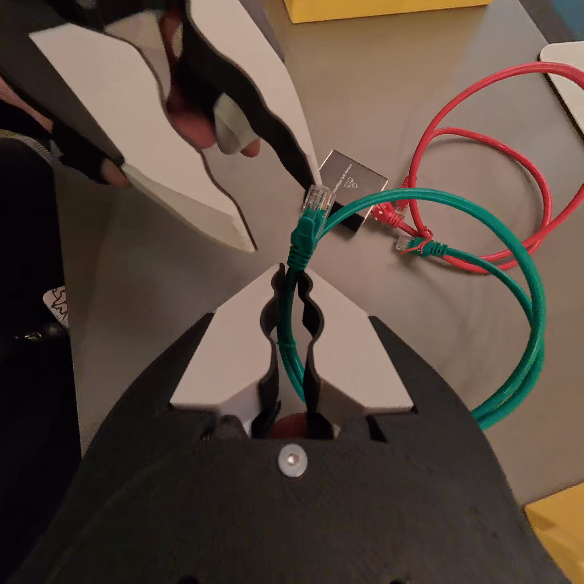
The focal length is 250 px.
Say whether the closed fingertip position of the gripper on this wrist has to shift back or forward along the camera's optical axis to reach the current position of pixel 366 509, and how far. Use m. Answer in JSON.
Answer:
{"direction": "back", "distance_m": 0.109}

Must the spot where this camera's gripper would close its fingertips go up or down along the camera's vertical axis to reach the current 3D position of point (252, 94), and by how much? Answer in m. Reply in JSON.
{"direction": "up", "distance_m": 0.072}

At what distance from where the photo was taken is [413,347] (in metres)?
0.20

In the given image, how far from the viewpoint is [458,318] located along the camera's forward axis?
0.21 meters

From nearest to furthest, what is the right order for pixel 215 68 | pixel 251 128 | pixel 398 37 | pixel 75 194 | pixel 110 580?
pixel 110 580 → pixel 215 68 → pixel 251 128 → pixel 75 194 → pixel 398 37

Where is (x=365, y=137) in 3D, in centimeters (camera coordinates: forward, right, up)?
(25.2, 7.6, 15.9)

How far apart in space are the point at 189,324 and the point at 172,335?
0.01 meters

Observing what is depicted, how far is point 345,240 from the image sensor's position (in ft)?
0.73

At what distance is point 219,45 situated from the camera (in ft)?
0.32

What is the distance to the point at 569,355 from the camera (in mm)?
212

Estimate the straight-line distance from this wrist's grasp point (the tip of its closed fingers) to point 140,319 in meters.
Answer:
0.13

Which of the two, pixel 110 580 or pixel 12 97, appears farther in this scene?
pixel 12 97

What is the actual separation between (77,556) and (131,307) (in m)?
0.18

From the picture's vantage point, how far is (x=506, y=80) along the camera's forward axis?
286 mm

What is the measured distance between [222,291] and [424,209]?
20.5 cm

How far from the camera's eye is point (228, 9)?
99 mm

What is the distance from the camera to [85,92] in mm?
79

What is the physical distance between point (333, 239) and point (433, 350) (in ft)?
0.42

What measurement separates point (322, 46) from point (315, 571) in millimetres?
401

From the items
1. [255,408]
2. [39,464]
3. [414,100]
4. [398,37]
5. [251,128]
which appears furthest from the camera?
[398,37]

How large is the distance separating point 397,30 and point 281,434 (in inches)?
17.74

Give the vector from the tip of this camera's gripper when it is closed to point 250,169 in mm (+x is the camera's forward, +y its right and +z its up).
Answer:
(80, -40, 102)

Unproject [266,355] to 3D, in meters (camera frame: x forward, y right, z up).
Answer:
(0.078, -0.008, -0.020)

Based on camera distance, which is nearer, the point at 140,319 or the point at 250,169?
the point at 140,319

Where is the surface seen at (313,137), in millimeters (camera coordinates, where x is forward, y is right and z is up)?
(247, 22, 156)

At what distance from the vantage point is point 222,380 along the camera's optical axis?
70 mm

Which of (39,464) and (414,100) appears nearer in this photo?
(39,464)
